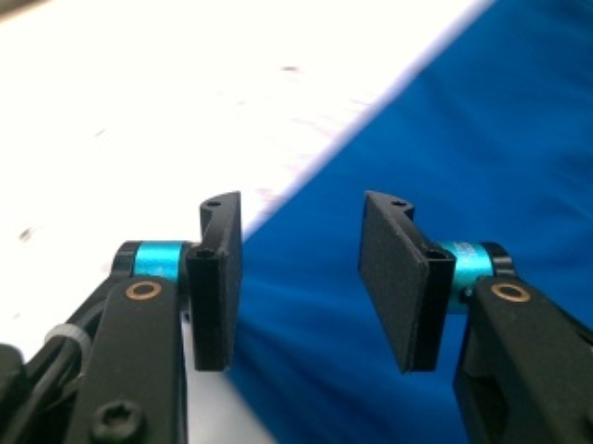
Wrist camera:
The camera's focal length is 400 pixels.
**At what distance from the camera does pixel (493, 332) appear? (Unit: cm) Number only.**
6.6

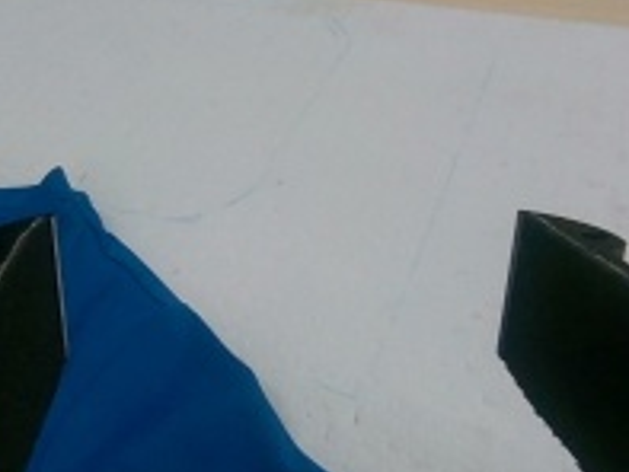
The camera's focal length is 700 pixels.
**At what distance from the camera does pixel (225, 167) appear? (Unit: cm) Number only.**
29.7

